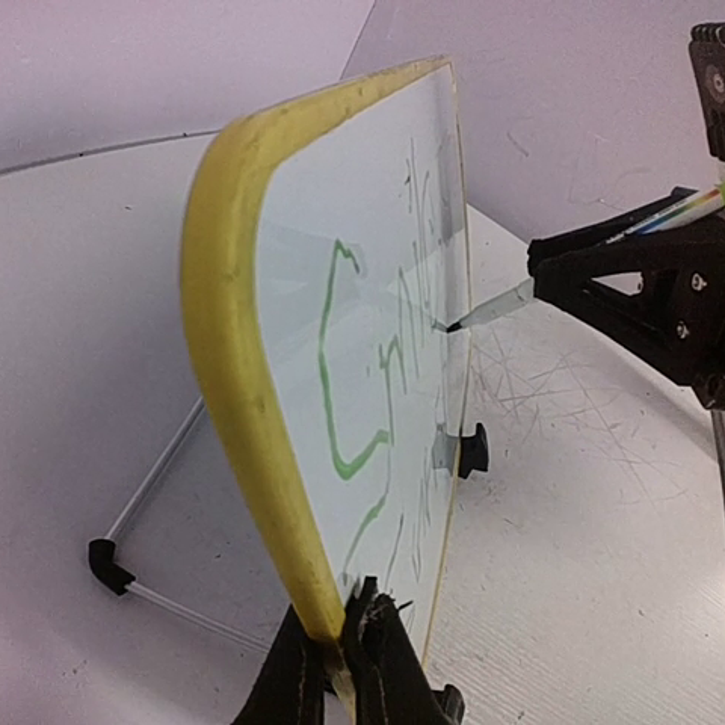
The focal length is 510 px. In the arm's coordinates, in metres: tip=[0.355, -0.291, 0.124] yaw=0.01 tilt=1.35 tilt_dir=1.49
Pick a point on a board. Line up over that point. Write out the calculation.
Board: pixel (325, 257)
Where the gripper would land: (346, 613)
Offset right in the picture ≈ -0.026 m
Offset up in the picture ≈ 0.030 m
Picture right, in the arm's axes = (cos(yaw), sin(yaw)) = (cos(0.01), sin(0.01)) = (1.000, 0.010)
Picture up, in the arm's axes = (-sin(yaw), cos(yaw)) = (-0.010, 1.000)
Move = offset right · picture right + offset up · picture up = -0.026 · (1.000, 0.010) + 0.030 · (-0.010, 1.000) = (-0.026, 0.030) m
Target = tip + move = (0.355, -0.291) + (-0.026, 0.030) = (0.329, -0.261) m
Distance to move = √((-0.026)² + 0.030²) = 0.040 m
Lined up before the move (within 0.02 m)? 0.040 ≥ 0.02, so no
